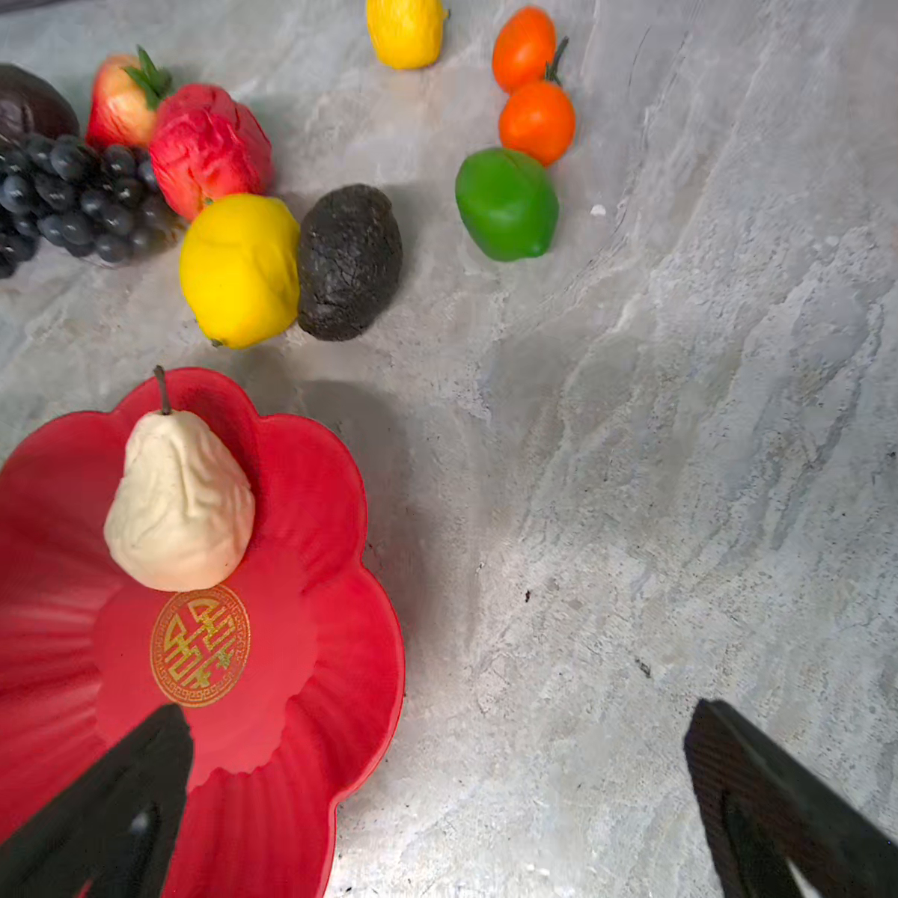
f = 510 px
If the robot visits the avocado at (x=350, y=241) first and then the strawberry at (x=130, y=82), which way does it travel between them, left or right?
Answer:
left
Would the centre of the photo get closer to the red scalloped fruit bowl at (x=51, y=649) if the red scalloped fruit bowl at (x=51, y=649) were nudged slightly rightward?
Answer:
yes
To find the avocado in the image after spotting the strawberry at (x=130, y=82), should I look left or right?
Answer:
right
